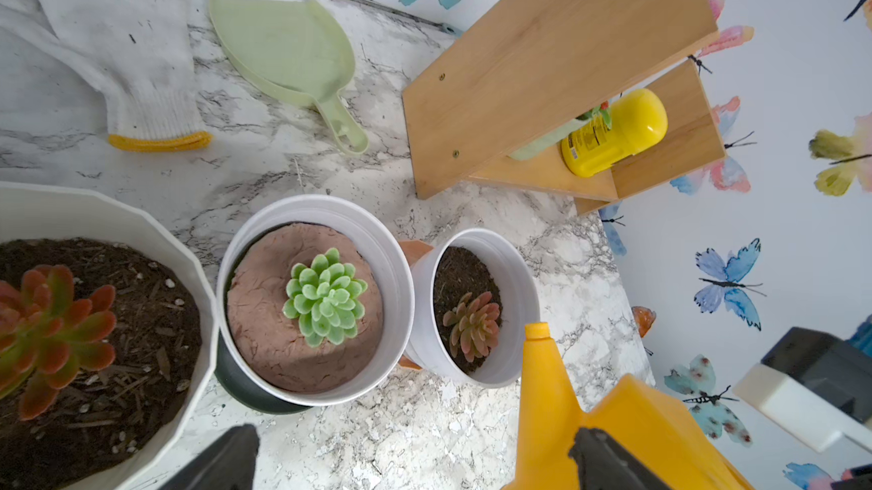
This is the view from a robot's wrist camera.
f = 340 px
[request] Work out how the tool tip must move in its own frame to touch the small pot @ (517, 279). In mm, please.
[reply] Using the gripper's own axes, the move from the fingertips to the small pot @ (517, 279) is 104mm to the right, 90mm down and 232mm forward.
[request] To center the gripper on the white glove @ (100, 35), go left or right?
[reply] Easy: left.
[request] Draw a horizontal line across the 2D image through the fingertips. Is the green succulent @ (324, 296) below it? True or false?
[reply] False.
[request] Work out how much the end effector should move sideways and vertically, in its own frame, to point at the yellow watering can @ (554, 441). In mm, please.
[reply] Go 81mm to the right and 91mm down.
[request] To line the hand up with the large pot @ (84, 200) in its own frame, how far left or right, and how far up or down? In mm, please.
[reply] To line the gripper up with the large pot @ (84, 200) in its own frame, it should move 159mm to the left and 36mm up.
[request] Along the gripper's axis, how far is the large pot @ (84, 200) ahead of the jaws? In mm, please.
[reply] That'd be 93mm.
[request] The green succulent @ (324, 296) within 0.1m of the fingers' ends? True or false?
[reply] false
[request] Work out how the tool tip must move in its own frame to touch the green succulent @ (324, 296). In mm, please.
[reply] Move 60mm to the left, 39mm down and 127mm forward.
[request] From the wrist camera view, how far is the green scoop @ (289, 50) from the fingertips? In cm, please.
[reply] roughly 41.7cm
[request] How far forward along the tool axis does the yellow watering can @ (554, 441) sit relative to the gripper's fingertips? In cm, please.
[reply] 6.6cm.
